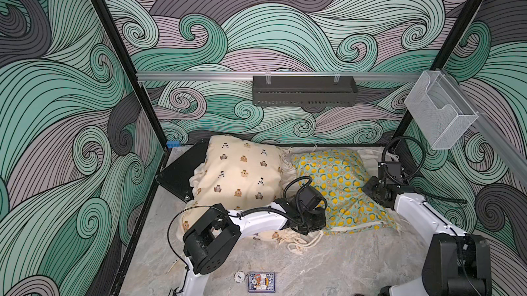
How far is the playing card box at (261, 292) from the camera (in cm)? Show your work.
Edges: (247, 292), (275, 292)
Actual span: about 9.2 cm
Span in pixels = 275 - 247 = 28 px
Focal length: about 240 px
Distance = focal length * actual span / span in pixels = 240 * 9.2 / 28 = 78.9 cm
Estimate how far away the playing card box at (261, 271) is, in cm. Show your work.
Edges: (247, 271), (275, 271)
Actual span: about 9.5 cm
Span in pixels = 275 - 247 = 28 px
Distance = focal length * actual span / span in pixels = 240 * 9.5 / 28 = 81.4 cm
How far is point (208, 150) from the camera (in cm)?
102.8
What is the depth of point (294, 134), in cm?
124.2
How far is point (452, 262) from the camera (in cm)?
43.8
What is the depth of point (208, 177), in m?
0.932
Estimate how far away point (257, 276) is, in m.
0.810
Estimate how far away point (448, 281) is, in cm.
44.3
